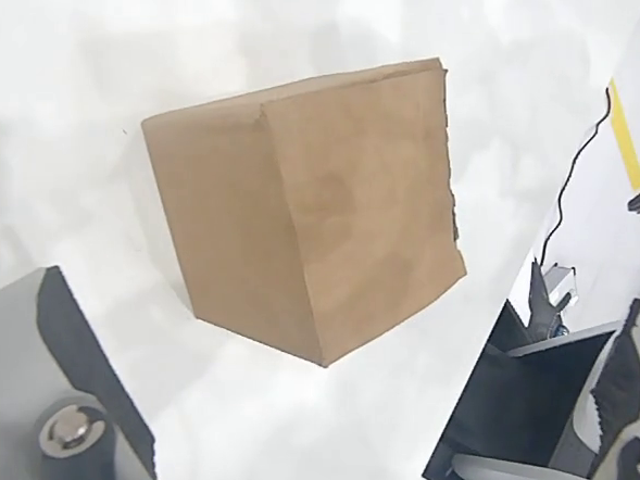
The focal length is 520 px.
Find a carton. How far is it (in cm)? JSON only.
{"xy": [308, 204], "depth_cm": 14.6}
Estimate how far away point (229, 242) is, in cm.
17.0
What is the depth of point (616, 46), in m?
0.475
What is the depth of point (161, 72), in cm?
18.9
